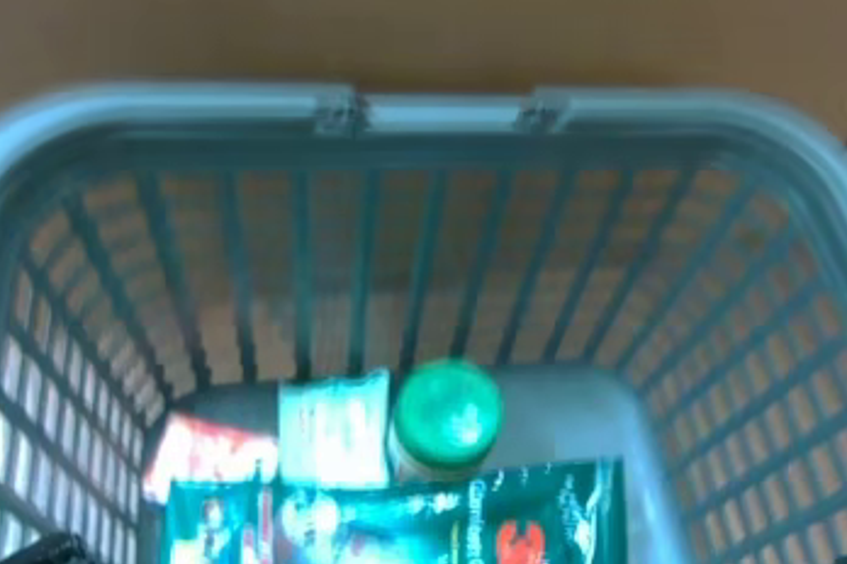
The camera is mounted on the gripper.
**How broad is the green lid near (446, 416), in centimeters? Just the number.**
6.0

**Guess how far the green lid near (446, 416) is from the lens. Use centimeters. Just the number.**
47.8

